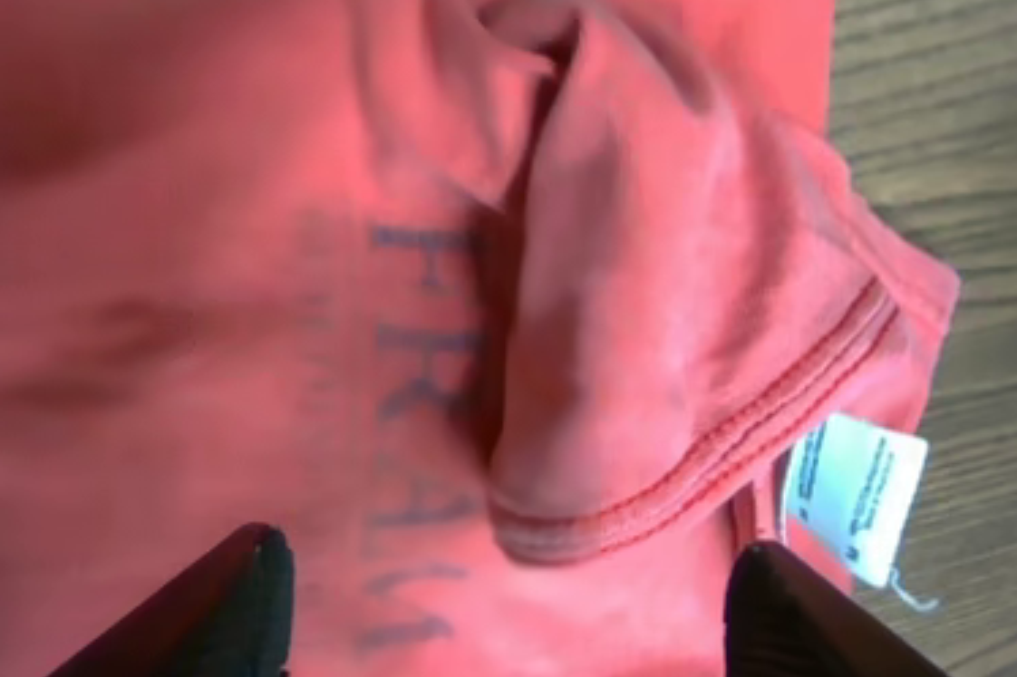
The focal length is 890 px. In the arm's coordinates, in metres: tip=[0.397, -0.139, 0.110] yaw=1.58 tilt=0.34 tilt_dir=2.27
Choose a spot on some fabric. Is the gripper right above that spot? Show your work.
Fabric: at (346, 235)
Spot straight below the gripper: (386, 303)
Error right in the image ≈ -0.008 m
Error up in the image ≈ 0.015 m
Image right, in the arm's axes = (cos(yaw), sin(yaw)) = (cos(1.58), sin(1.58)) = (-0.009, 1.000)
Image up, in the arm's axes = (-sin(yaw), cos(yaw)) = (-1.000, -0.009)
Move = error right × image right + error up × image up = -0.008 × (-0.009, 1.000) + 0.015 × (-1.000, -0.009) = (-0.015, -0.008) m
Goal = tip + move = (0.397, -0.139) + (-0.015, -0.008) = (0.382, -0.147) m
Length of the move = √((-0.015)² + (-0.008)²) = 0.017 m
Lined up (within 0.02 m)? 0.017 < 0.02, so yes
